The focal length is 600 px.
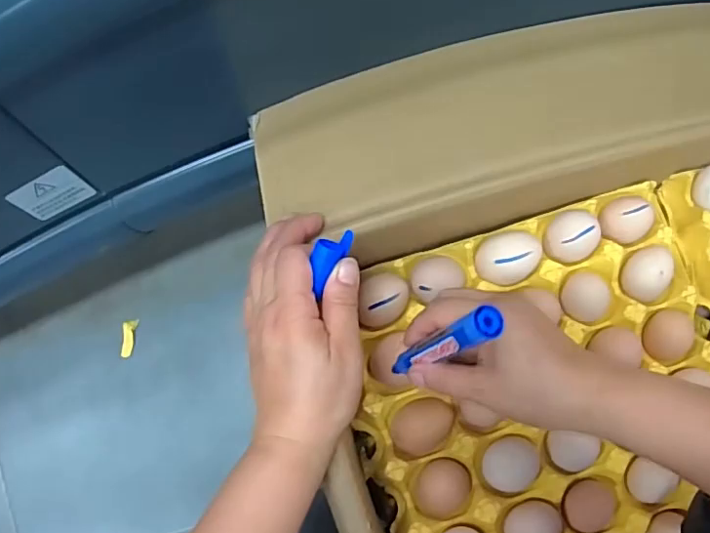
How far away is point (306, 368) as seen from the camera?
0.316 m

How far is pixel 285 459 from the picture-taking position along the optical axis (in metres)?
0.309

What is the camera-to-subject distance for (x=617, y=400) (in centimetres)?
29.9

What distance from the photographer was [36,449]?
754 millimetres

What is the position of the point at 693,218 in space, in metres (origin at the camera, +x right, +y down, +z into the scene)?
(0.285, -0.050, 0.455)

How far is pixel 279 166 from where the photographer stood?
1.438ft

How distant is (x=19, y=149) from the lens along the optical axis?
0.418 meters

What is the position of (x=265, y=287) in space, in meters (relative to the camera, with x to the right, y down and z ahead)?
(-0.052, 0.011, 0.348)

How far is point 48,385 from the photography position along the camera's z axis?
78.0 centimetres

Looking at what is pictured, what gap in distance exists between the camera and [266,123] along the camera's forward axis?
1.551 ft

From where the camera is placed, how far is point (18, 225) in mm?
499
